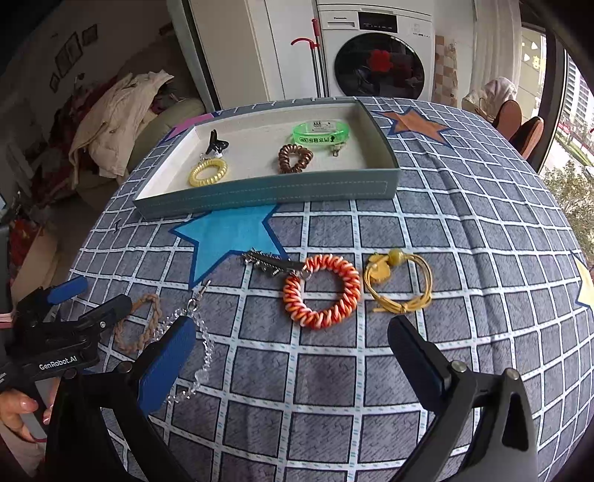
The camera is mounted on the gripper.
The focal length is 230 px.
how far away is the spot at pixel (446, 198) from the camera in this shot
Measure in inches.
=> Depth: 7.7 inches.
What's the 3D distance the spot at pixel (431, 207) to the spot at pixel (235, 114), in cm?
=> They're about 33.4 centimeters apart.
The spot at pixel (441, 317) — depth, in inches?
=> Approximately 5.2 inches.
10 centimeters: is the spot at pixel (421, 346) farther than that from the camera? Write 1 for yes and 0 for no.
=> 0
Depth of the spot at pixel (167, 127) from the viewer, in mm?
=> 756 millimeters or so.
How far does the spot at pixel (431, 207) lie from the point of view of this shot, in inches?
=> 7.5 inches, roughly.
